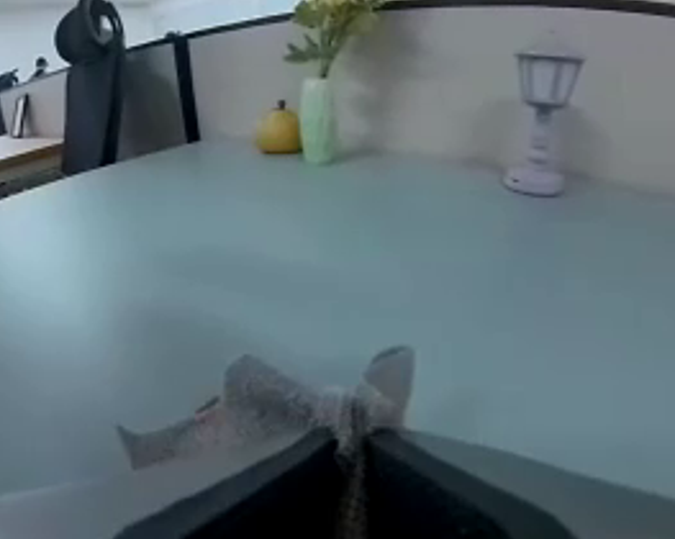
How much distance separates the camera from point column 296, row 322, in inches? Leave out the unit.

9.5

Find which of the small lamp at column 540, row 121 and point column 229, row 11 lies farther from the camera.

point column 229, row 11

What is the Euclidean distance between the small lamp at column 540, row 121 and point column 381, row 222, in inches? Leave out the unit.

9.1

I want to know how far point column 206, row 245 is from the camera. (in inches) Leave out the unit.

13.4

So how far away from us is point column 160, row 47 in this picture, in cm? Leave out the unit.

80.3

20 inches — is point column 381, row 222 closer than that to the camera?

Yes.

